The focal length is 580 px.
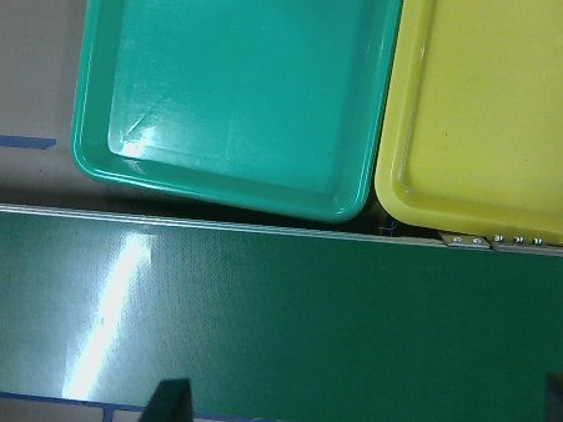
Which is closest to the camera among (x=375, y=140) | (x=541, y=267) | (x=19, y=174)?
(x=541, y=267)

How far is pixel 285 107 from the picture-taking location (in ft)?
1.610

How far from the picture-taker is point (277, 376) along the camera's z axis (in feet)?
1.507

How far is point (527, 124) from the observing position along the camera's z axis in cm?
46.7

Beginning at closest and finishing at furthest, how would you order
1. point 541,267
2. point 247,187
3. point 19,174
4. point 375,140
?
point 541,267, point 375,140, point 247,187, point 19,174

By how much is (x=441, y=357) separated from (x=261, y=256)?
15.6 centimetres

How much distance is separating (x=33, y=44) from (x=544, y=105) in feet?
1.437

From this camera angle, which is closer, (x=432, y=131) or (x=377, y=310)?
(x=377, y=310)

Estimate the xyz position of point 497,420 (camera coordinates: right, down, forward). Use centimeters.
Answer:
(16.5, 16.0, 44.2)

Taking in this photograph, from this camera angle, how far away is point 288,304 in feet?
1.471

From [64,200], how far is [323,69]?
0.258 m

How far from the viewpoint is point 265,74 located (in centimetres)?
48.8

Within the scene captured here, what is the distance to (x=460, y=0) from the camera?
0.456m

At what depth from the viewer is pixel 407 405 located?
0.449m

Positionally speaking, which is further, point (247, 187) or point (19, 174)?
point (19, 174)

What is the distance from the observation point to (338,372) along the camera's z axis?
45.2cm

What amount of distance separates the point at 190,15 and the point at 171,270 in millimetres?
212

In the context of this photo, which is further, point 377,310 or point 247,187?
point 247,187

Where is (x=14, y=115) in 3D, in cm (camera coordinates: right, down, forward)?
(-23.5, -8.5, 52.4)

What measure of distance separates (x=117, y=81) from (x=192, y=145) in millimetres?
84

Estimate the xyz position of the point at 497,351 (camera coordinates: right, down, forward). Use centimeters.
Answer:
(16.3, 10.6, 43.4)

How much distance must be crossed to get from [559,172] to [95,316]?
15.52 inches

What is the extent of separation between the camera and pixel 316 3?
0.472 meters
